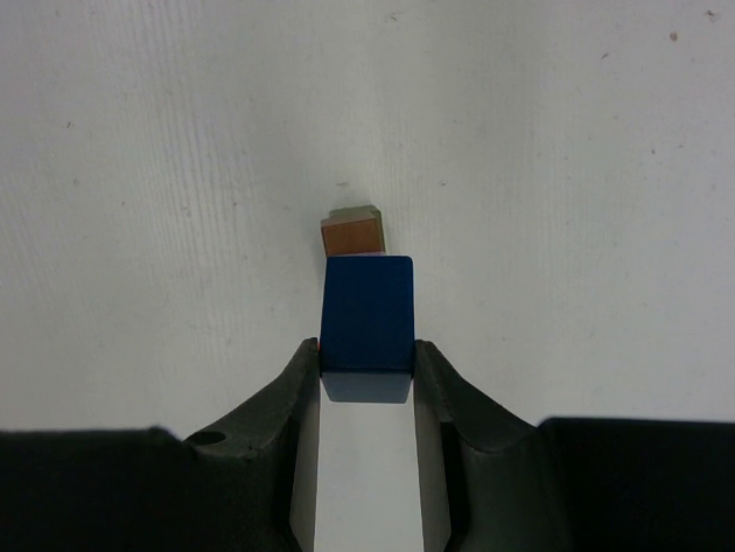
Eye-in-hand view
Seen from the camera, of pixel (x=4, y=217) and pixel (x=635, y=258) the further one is pixel (x=635, y=258).
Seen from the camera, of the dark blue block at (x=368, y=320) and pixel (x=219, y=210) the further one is pixel (x=219, y=210).
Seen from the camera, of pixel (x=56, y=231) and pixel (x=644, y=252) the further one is pixel (x=644, y=252).
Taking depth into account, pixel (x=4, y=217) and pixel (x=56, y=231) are 2.9 cm apart.
